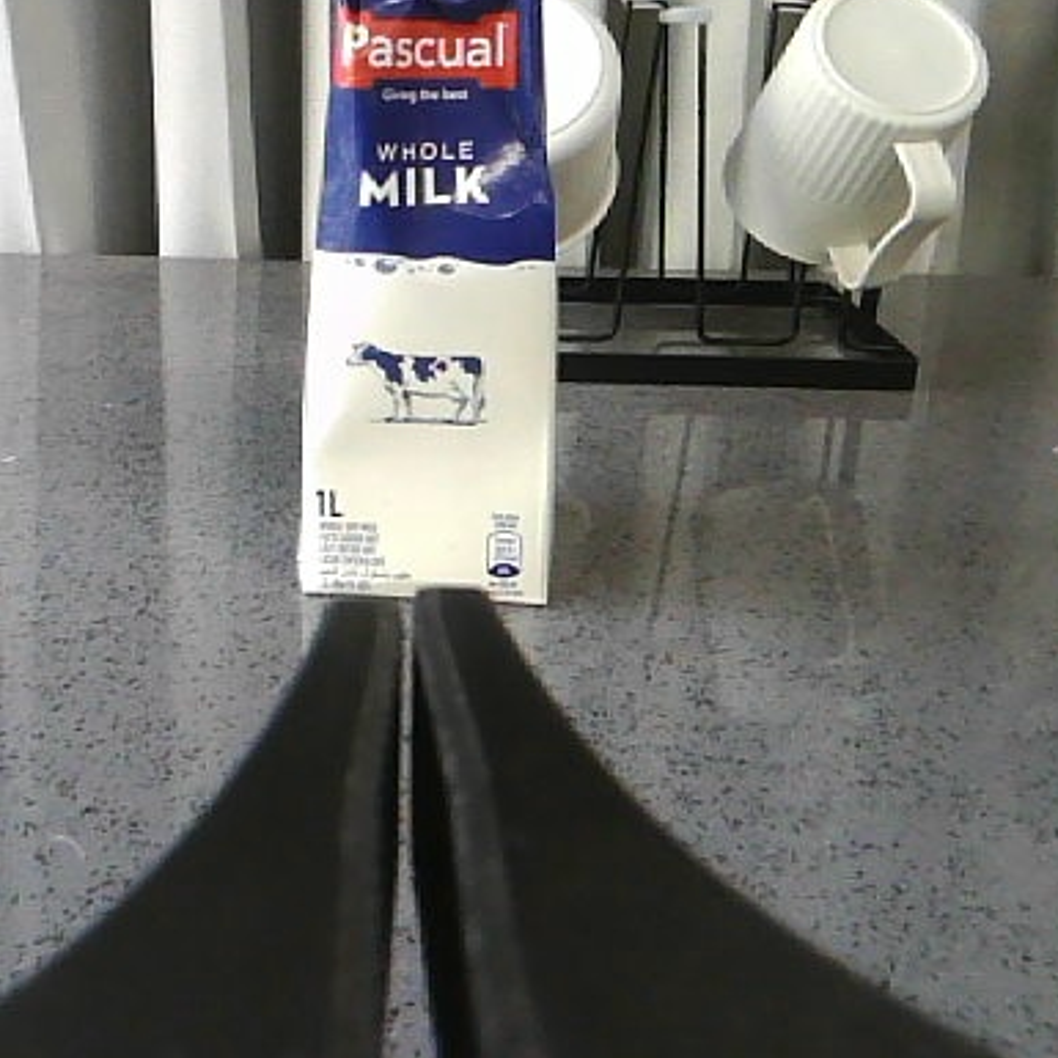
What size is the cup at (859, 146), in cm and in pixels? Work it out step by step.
True span ≈ 11.8 cm
Opposite edges: (802, 258), (936, 0)
Span in the image = √((936 - 802)² + (258 - 0)²) = 291 px
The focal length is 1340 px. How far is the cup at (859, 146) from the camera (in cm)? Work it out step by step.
Depth = focal length · true span / span in the image = 1340 · 11.8 / 291 = 54.3 cm
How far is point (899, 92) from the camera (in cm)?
52.8
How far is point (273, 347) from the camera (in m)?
0.63
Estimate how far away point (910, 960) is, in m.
0.28
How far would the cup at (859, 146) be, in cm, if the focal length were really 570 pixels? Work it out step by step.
Depth = focal length · true span / span in the image = 570 · 11.8 / 291 = 23.1 cm
